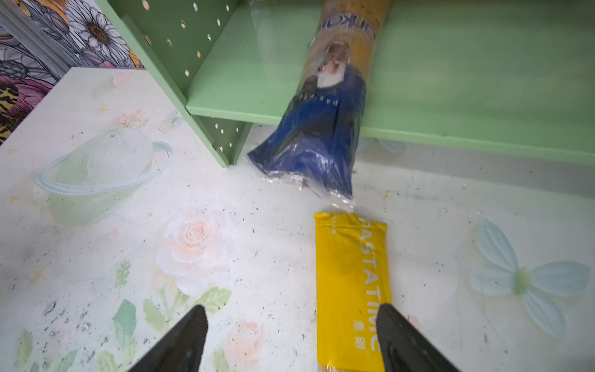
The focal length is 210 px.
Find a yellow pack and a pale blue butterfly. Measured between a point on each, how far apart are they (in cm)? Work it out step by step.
Yellow pack: at (352, 272), depth ~ 22.3 cm
Pale blue butterfly: at (499, 279), depth ~ 22.9 cm
Gap in the image plane ~ 16.4 cm
Depth gap = 22.9 - 22.3 = 0.6 cm
Distance = sqrt(gap in the image plane**2 + depth gap**2) = sqrt(16.4**2 + 0.6**2) = 16.4 cm
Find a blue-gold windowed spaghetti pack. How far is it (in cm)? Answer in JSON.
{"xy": [306, 154], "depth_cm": 13.4}
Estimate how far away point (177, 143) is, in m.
0.380
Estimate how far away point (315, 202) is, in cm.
29.5
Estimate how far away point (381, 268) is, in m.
0.226
